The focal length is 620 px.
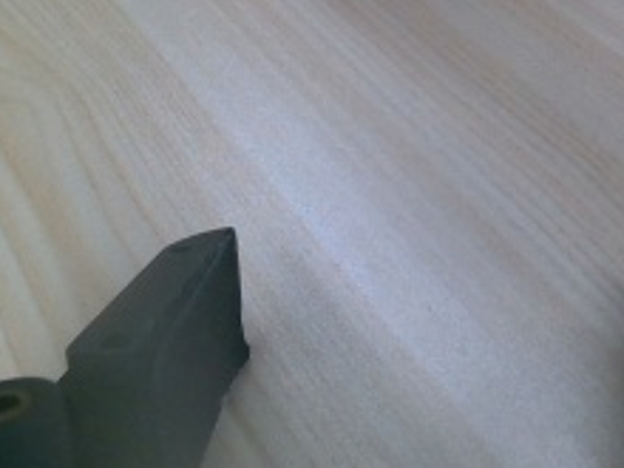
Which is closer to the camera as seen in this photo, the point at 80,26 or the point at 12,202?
the point at 12,202

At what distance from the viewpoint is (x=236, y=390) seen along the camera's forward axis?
0.347 feet

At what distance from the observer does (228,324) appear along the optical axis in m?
0.090

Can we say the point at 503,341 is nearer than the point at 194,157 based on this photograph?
Yes

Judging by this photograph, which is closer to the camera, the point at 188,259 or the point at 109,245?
the point at 188,259

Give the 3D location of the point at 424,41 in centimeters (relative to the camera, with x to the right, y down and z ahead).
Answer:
(2.6, -4.5, 14.0)

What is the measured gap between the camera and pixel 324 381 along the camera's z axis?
104mm

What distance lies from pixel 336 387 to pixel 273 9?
0.094 m

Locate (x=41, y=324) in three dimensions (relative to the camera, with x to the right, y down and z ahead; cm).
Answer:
(-4.8, 1.6, 11.7)

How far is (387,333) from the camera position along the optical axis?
0.107 metres

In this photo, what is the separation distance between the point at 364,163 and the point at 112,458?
0.076 meters

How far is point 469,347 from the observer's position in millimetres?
104

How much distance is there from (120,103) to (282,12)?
0.143 ft

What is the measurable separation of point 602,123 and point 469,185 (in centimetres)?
3.3

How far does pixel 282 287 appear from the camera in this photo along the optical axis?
0.114m

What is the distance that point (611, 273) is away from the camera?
0.350 feet

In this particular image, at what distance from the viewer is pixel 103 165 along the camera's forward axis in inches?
5.25

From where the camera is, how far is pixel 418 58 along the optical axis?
0.138 metres

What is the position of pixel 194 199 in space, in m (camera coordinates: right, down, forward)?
(-0.023, -0.007, 0.126)

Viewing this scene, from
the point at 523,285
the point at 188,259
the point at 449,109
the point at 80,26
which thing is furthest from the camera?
the point at 80,26

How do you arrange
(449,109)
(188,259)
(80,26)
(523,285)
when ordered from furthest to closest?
(80,26), (449,109), (523,285), (188,259)

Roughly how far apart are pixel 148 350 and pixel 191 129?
7.8 centimetres
